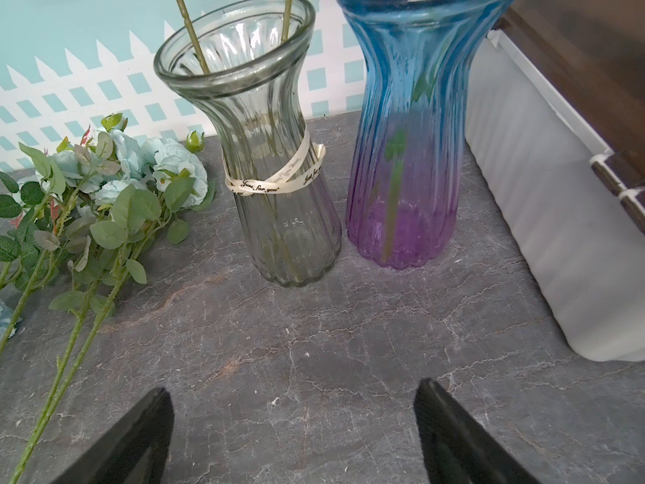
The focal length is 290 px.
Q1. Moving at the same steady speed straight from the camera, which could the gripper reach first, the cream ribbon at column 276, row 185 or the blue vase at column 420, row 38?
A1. the blue vase

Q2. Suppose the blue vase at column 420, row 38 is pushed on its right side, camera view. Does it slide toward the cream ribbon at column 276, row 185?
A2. yes

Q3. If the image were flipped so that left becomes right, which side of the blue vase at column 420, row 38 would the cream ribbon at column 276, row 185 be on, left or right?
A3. right

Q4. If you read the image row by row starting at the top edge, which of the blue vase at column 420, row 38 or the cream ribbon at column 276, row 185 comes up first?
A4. the blue vase

